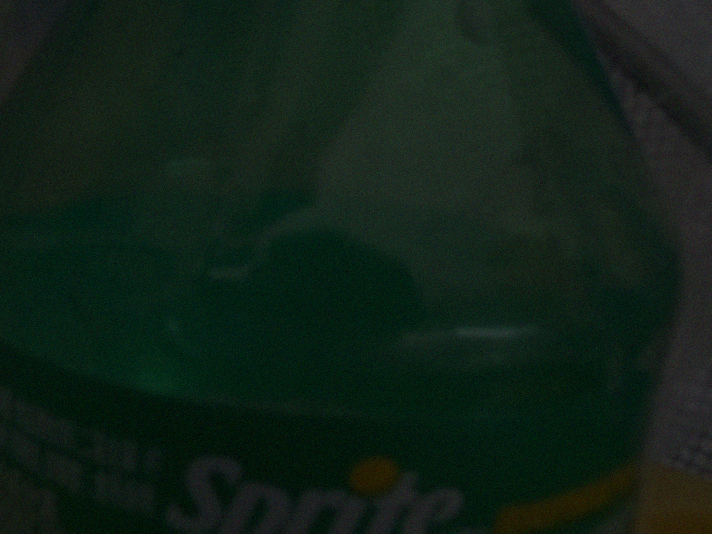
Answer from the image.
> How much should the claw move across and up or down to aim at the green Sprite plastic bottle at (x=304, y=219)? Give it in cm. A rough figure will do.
Right 0 cm, up 5 cm.
